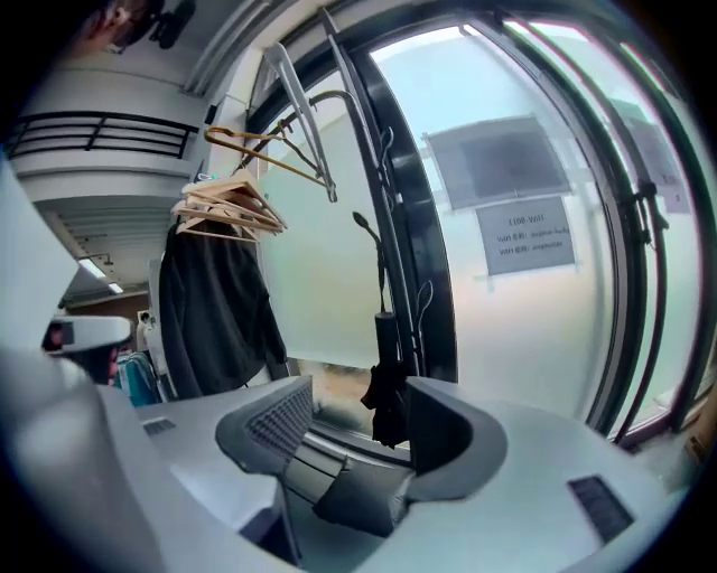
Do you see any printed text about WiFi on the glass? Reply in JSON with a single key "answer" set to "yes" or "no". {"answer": "yes"}
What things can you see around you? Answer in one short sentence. I can see hangers, a dark garment, a folded umbrella, frosted glass panels and paper signs.
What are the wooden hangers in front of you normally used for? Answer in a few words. Hanging up clothes
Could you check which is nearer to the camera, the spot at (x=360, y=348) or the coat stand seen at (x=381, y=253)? the coat stand seen at (x=381, y=253)
